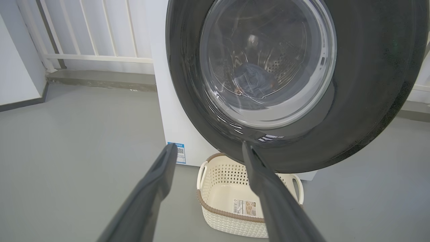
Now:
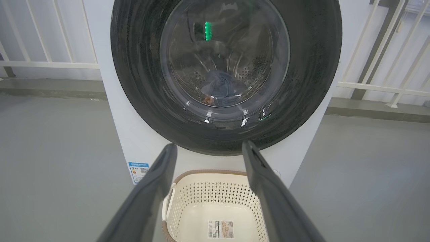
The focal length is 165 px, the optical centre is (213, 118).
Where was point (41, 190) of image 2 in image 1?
[93, 161]
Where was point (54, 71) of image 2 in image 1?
[100, 64]
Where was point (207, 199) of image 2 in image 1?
[233, 181]
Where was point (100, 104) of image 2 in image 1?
[137, 94]
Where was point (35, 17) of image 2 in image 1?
[85, 15]
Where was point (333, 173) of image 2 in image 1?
[360, 170]
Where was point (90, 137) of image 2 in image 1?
[131, 122]
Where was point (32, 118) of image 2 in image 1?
[82, 103]
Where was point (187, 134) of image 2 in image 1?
[220, 119]
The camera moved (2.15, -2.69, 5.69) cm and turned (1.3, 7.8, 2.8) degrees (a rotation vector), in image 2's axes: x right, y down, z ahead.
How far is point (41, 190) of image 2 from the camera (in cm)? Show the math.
In image 1: (93, 161)
Lens distortion: too large to triangulate
Estimated depth ≈ 54.5 cm
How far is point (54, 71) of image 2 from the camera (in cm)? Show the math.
In image 1: (100, 64)
Lens distortion: too large to triangulate
Estimated depth ≈ 118.6 cm
